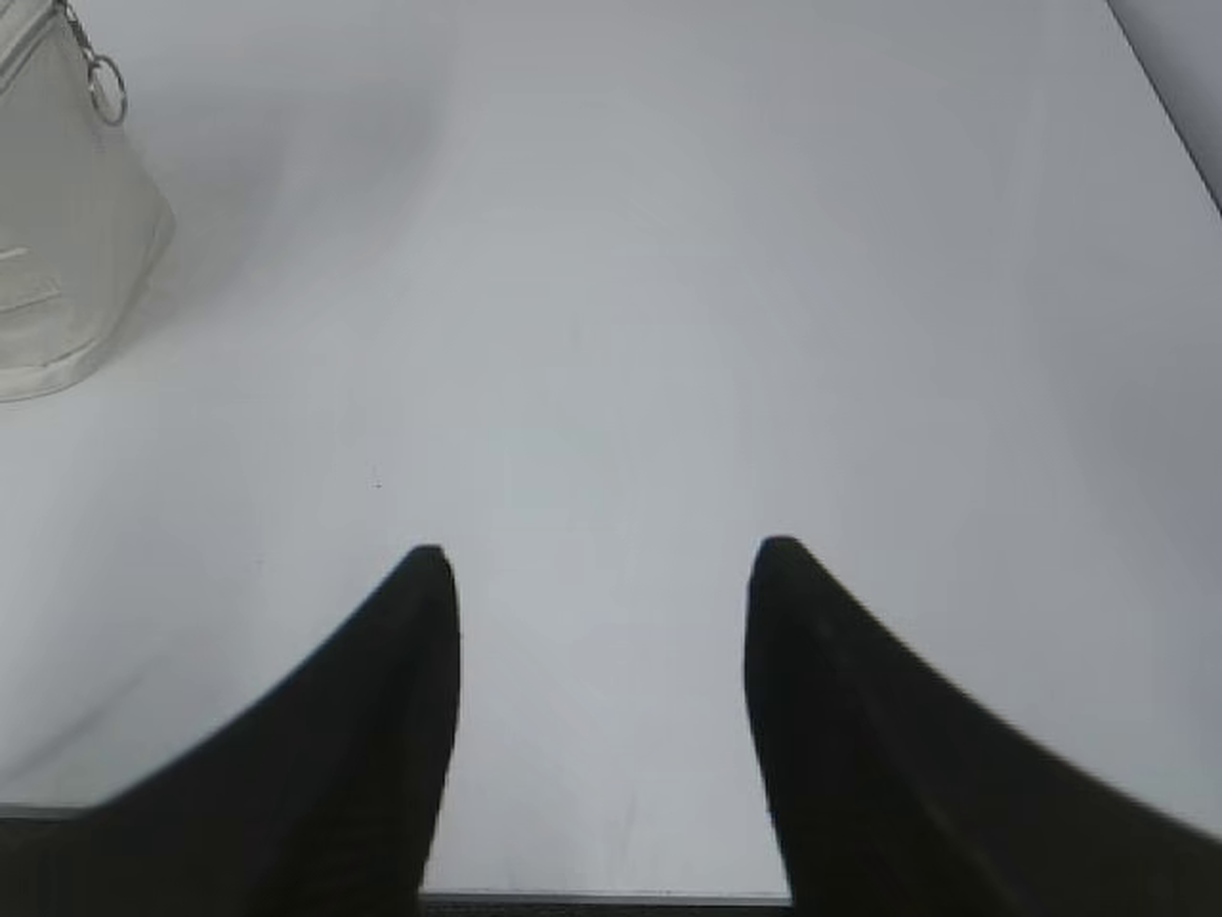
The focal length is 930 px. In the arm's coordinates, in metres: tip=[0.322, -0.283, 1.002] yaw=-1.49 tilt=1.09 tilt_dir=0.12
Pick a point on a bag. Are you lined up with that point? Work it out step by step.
Bag: pixel (60, 249)
Where the gripper would land if lowered vertically: below the image
Gap right in the image ≈ -0.233 m
Gap up in the image ≈ 0.249 m
Image right, in the arm's axes = (cos(yaw), sin(yaw)) = (cos(-1.49), sin(-1.49)) = (0.081, -0.997)
Image up, in the arm's axes = (-sin(yaw), cos(yaw)) = (0.997, 0.081)
Move = gap right × image right + gap up × image up = -0.233 × (0.081, -0.997) + 0.249 × (0.997, 0.081) = (0.229, 0.252) m
Goal = tip + move = (0.322, -0.283) + (0.229, 0.252) = (0.551, -0.031) m
Length of the move = √(0.229² + 0.252²) = 0.341 m
Lined up (within 0.02 m)? 0.341 ≥ 0.02, so no
